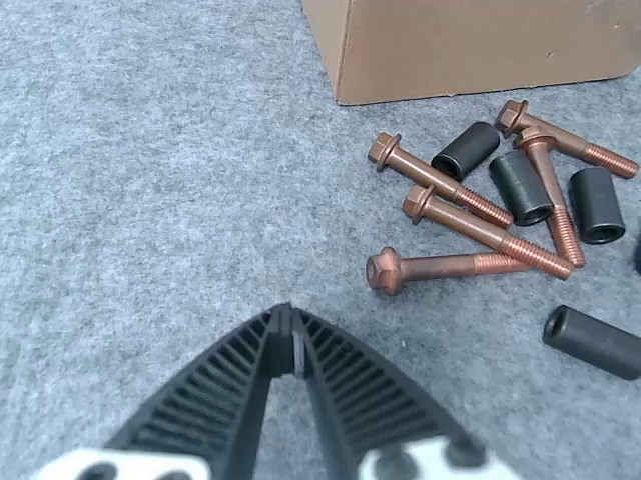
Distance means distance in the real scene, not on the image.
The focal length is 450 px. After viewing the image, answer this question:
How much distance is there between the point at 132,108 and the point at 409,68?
0.477 feet

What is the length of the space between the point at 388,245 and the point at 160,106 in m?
0.14

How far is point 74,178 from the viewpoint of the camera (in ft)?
0.69

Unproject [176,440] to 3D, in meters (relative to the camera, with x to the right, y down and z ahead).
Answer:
(-0.025, 0.035, 0.079)

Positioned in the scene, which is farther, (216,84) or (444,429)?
(216,84)

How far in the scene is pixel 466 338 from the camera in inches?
7.38

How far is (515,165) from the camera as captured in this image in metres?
0.22

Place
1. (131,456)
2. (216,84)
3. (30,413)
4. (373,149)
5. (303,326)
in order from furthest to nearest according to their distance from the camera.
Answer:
(216,84) > (373,149) > (30,413) > (303,326) > (131,456)

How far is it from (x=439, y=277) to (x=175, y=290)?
0.366ft

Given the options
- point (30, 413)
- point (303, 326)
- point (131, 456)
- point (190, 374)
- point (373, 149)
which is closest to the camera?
point (131, 456)

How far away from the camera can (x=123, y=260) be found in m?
0.19

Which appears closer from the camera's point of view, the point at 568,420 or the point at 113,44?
the point at 568,420

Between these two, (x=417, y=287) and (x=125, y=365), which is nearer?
(x=125, y=365)

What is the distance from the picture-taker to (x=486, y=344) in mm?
187

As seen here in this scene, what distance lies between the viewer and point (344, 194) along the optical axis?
22.0 cm

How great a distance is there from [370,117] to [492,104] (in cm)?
7.3

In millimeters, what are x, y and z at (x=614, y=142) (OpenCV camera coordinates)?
(164, -54, 252)

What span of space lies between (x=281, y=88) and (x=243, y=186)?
0.07 meters

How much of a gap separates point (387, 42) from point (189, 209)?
12.4 centimetres

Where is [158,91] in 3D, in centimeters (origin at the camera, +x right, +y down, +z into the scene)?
(-8.6, -8.0, 24.4)

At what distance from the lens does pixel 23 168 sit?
0.21 m

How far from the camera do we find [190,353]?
176 mm

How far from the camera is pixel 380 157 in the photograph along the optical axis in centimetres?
22.1
